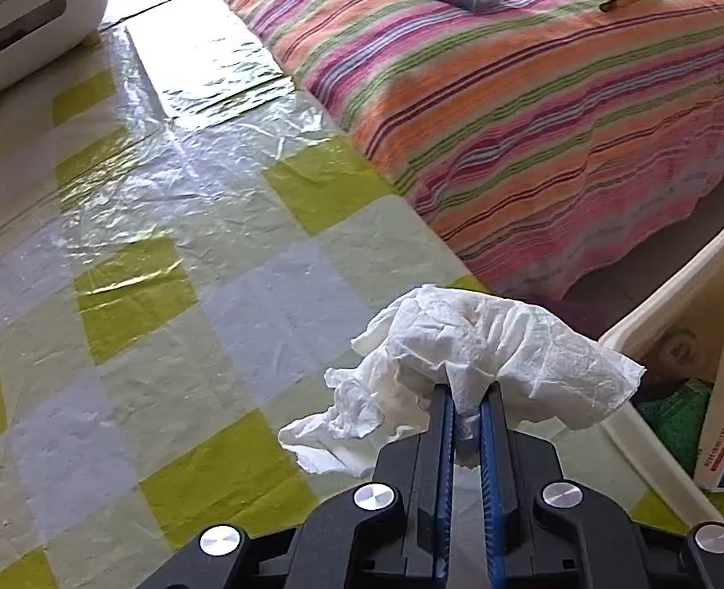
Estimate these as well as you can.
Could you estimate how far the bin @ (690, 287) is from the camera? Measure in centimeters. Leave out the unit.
18.0
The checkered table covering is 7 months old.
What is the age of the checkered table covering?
7 months
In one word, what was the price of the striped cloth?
Unknown
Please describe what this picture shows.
A black gripper holds a crumpled white tissue above a checkered table covering, with a striped cloth and an open container nearby.
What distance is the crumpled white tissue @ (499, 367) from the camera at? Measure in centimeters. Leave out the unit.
11.5
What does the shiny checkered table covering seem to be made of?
It seems to be made of plastic.
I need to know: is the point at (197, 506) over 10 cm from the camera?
Yes.
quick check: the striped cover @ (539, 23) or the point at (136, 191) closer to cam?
point at (136, 191)
